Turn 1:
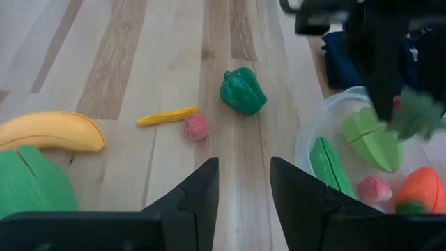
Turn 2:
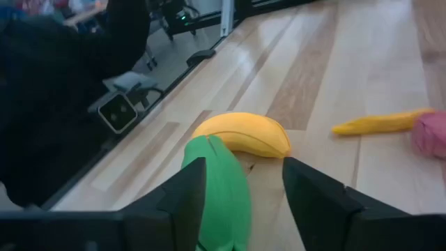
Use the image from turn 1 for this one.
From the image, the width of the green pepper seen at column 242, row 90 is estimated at 44 mm.
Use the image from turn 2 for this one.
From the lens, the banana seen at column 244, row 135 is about 186 mm away.
